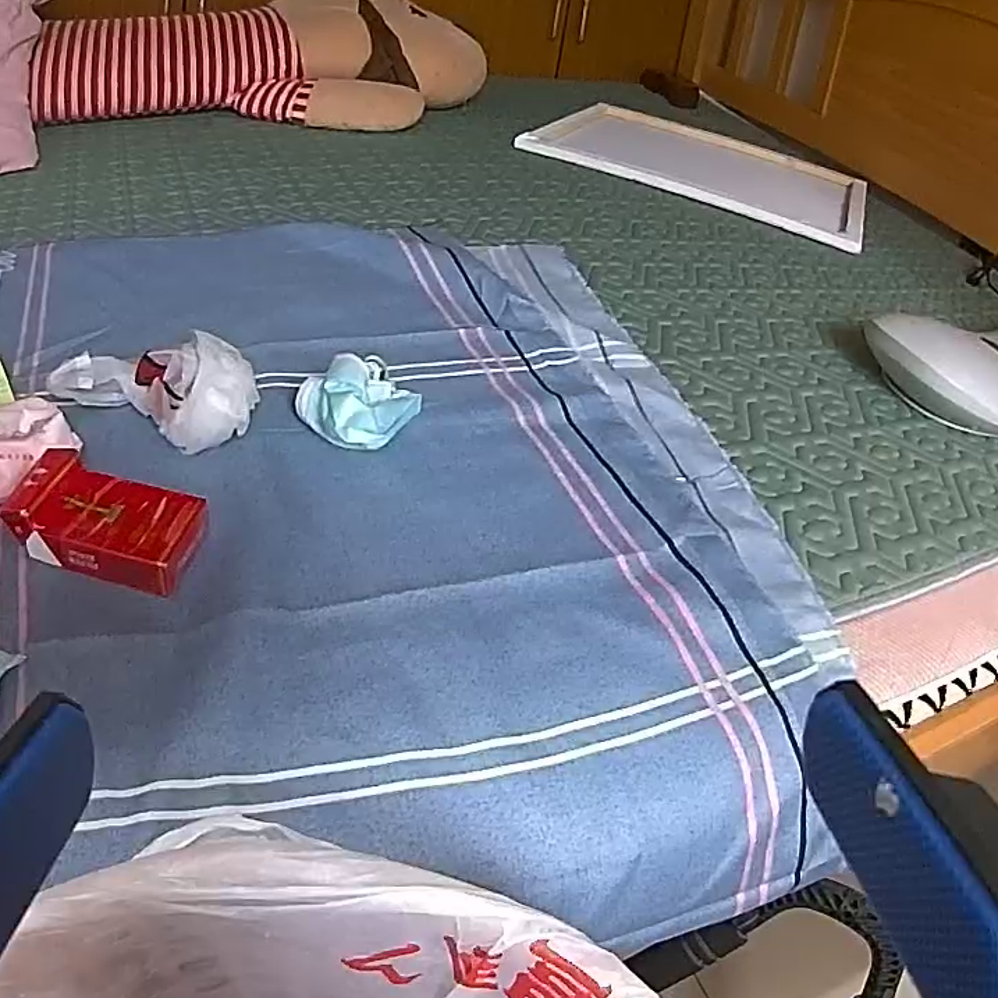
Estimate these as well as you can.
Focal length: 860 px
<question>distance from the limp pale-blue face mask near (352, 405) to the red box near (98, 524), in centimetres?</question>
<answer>16.0</answer>
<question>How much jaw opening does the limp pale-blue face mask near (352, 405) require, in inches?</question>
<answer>2.2</answer>
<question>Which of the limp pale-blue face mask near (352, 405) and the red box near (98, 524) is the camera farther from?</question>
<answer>limp pale-blue face mask</answer>
